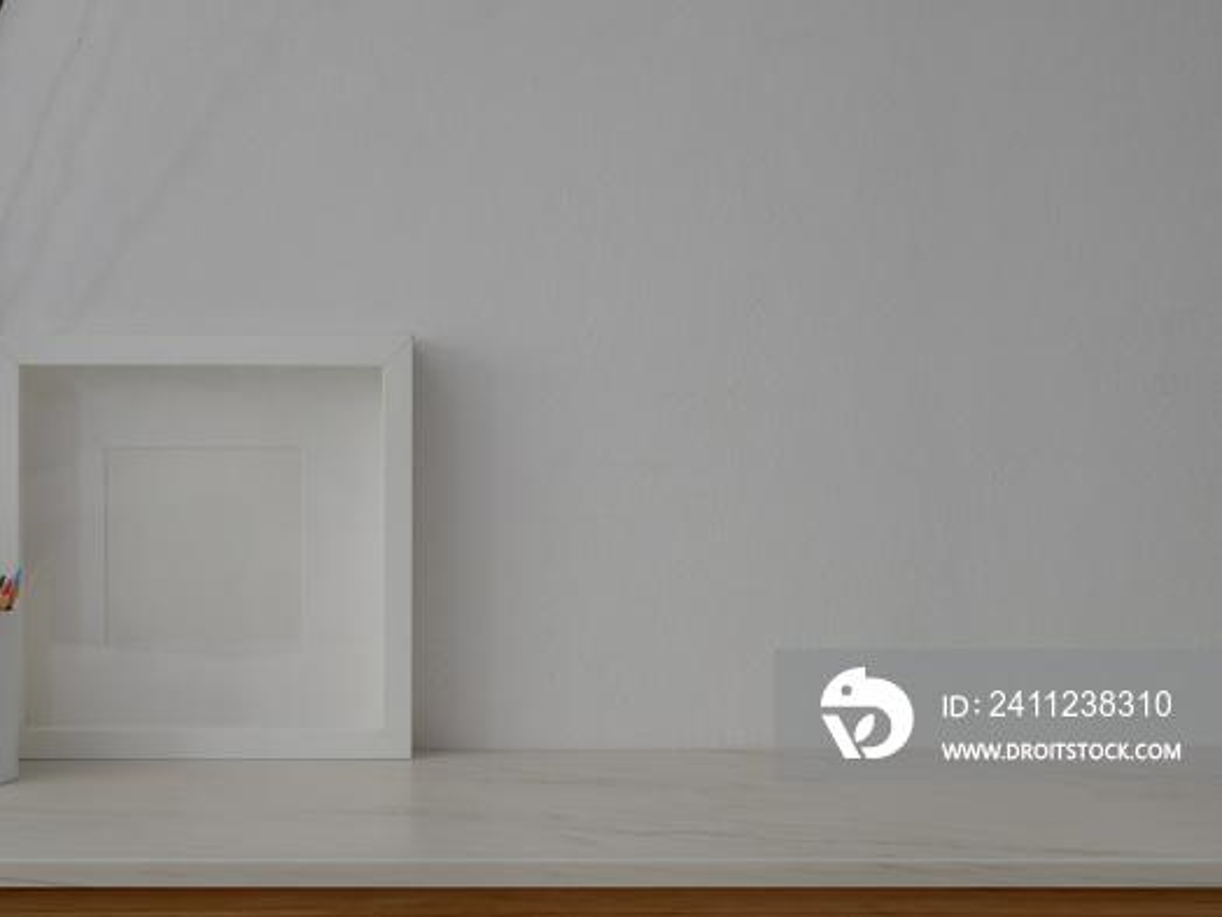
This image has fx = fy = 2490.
* **object width the white square picture frame:** 0.27 meters
